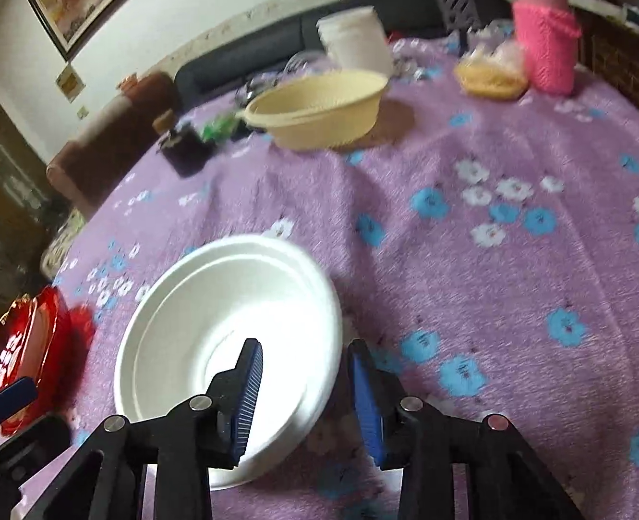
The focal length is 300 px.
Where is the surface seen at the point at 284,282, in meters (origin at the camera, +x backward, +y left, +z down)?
(-0.162, 0.019, 0.012)

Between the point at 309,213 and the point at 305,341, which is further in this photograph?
the point at 309,213

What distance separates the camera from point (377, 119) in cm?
29.0

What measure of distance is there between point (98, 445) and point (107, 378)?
209 mm

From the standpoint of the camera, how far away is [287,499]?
110 millimetres

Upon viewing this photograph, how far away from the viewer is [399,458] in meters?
0.063

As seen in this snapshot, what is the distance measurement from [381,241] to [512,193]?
108mm

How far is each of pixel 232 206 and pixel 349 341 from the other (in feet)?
0.609

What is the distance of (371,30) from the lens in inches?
11.88

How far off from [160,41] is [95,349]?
2.003 m

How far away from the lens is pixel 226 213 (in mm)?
274

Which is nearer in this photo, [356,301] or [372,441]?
[372,441]

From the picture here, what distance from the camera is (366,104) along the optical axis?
236 millimetres

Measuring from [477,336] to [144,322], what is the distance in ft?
0.639

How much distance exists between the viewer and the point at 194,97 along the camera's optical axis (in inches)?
54.01

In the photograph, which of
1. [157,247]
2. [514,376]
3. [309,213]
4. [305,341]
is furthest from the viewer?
[157,247]

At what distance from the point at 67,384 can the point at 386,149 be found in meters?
0.403

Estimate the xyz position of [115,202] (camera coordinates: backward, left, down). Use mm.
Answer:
(-447, 377, -112)

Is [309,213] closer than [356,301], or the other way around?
[356,301]

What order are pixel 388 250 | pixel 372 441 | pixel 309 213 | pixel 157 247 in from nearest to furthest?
pixel 372 441
pixel 388 250
pixel 309 213
pixel 157 247

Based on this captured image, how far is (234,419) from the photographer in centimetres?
7.0

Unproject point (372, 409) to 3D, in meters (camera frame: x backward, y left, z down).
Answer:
(-0.077, -0.016, 0.043)

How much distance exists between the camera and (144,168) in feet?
1.627
